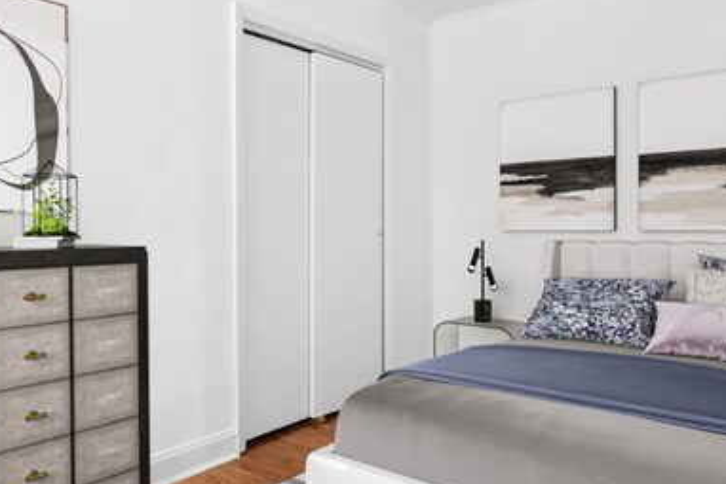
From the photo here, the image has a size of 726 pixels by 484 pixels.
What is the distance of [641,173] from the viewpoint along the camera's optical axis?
146 inches

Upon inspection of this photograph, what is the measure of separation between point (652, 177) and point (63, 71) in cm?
313

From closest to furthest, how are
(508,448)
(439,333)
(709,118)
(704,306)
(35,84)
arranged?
(508,448)
(35,84)
(704,306)
(709,118)
(439,333)

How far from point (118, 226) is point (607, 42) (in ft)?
9.91

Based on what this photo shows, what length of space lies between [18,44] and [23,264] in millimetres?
939

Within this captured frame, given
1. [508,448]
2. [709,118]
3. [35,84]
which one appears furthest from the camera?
[709,118]

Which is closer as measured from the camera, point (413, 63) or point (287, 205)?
point (287, 205)

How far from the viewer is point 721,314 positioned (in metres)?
2.80

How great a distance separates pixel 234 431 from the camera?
318 cm

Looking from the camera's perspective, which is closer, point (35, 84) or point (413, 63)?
point (35, 84)

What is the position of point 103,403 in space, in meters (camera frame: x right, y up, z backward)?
(-0.90, -0.56, -2.17)

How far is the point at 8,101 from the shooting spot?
2291 millimetres

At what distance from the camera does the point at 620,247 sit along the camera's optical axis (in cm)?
371

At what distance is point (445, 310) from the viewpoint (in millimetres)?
4597

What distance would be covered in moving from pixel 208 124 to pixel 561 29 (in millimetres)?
2370

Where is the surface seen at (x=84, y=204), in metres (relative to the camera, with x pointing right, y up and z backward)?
(-1.13, 0.16, -2.51)

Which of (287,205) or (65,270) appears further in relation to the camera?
(287,205)

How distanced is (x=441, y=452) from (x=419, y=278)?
2581 mm

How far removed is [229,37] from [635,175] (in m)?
2.46

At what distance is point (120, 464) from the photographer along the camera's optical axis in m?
2.22

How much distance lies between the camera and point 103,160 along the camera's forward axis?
2590mm

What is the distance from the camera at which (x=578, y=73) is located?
156 inches

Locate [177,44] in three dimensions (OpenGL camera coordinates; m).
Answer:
(-0.87, 0.92, -2.89)
